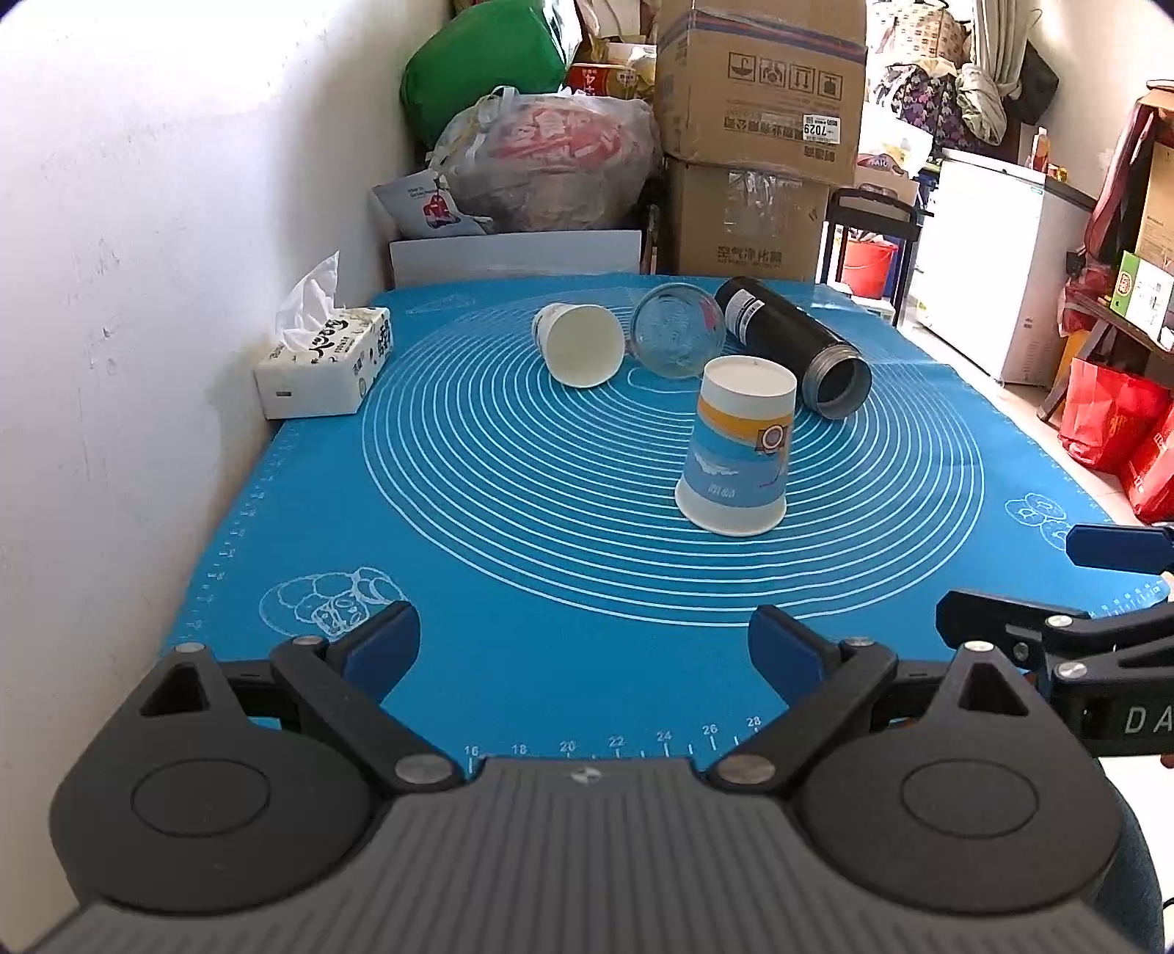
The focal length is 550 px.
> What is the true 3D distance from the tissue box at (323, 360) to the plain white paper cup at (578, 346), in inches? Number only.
8.0
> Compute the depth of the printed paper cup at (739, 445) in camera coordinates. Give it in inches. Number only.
10.9
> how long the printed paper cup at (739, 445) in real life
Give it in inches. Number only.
4.0
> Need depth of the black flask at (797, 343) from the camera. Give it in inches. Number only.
16.2
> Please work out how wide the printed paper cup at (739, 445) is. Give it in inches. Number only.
2.2
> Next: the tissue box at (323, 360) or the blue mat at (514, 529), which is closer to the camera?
blue mat
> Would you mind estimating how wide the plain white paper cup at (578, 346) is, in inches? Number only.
2.7
